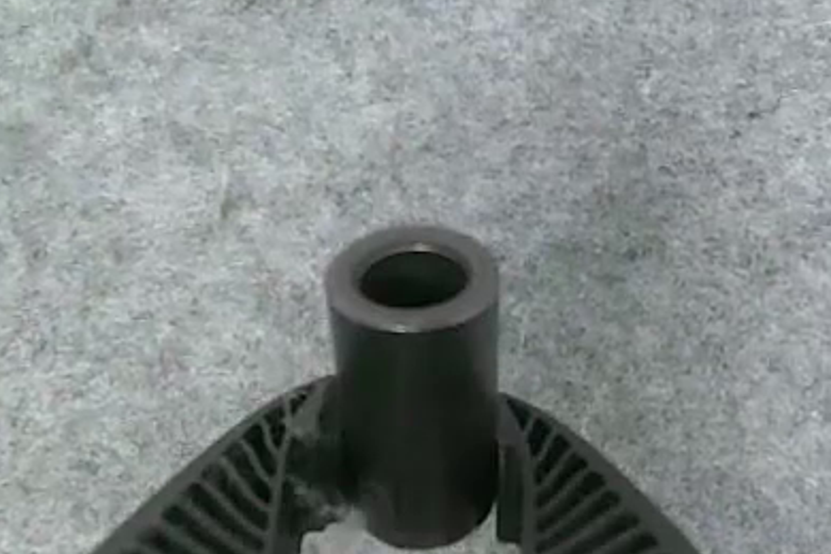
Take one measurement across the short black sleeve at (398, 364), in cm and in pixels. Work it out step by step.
Real span ≈ 4.2 cm
Opposite edges: (398, 226), (398, 546)
Span in the image = 546 - 226 = 320 px
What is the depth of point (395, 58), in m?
0.281
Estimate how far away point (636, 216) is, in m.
0.261
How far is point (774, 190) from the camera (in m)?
0.264
